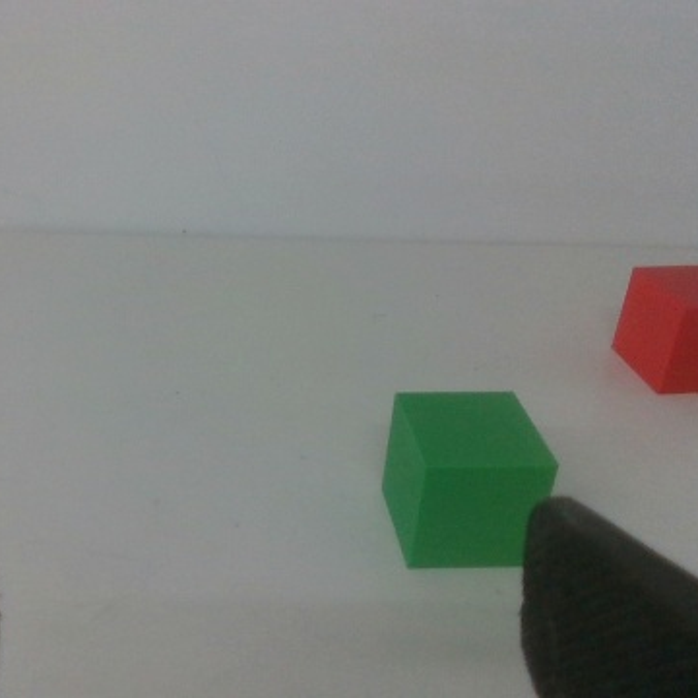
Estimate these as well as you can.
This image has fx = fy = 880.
Counting sideways only, which of the red cube @ column 691, row 324 or the green cube @ column 468, row 475 sits farther from the left side of the frame?
(A) the green cube (B) the red cube
Answer: B
After mirroring the image left-to-right, is the green cube @ column 468, row 475 on the right or left side?
(A) left (B) right
Answer: A
